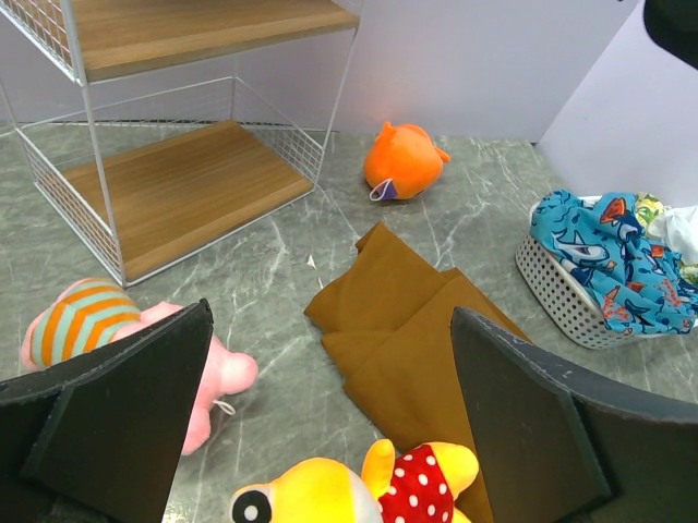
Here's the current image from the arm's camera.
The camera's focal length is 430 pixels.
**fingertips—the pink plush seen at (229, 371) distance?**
Around 0.248 m

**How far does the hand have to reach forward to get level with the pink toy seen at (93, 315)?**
Around 0.112 m

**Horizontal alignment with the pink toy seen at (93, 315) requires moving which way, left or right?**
Left

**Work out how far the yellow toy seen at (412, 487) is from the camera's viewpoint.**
Around 0.352 m

